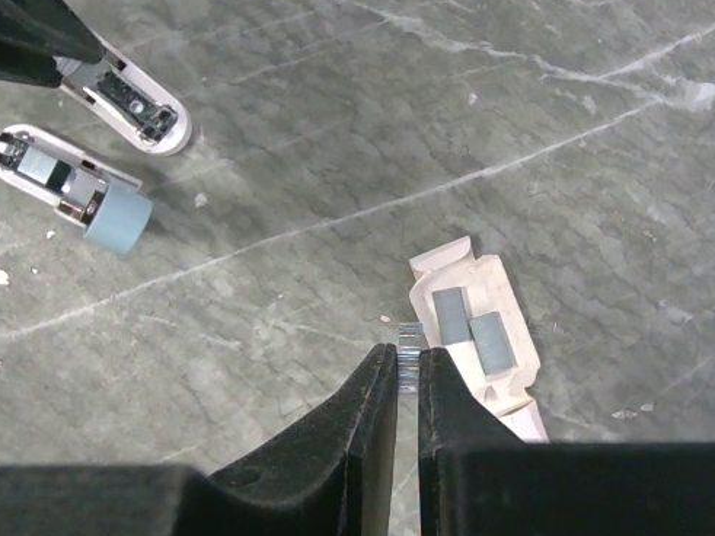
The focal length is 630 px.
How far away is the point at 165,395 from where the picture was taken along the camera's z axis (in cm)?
29.5

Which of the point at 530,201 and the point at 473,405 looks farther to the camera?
the point at 530,201

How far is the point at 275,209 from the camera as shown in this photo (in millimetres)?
293

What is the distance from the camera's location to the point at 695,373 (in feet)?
0.911

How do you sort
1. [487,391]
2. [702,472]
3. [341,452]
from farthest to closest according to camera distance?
1. [487,391]
2. [341,452]
3. [702,472]

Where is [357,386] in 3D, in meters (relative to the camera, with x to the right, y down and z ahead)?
(0.000, 0.022, 0.117)

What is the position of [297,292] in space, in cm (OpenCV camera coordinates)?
(-2.6, 1.1, 29.2)

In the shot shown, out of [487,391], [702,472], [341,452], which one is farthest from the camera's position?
[487,391]

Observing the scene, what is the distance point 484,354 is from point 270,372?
0.319ft

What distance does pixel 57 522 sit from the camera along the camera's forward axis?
1.32 inches

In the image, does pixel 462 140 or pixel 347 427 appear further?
pixel 462 140

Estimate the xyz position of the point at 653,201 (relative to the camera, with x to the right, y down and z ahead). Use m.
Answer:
(0.138, -0.031, 0.281)

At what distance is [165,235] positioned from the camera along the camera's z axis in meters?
0.296

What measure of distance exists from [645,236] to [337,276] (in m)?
0.144

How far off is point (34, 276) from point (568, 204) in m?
0.243

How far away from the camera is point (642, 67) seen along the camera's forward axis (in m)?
0.282

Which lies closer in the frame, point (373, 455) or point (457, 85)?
point (373, 455)

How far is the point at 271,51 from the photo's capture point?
295 mm

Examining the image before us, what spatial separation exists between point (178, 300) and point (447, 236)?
125 mm

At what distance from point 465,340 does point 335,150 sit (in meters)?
0.104

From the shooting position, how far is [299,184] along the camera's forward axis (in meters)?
0.293

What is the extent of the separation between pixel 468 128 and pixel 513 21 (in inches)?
2.14

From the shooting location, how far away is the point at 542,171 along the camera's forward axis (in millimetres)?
285
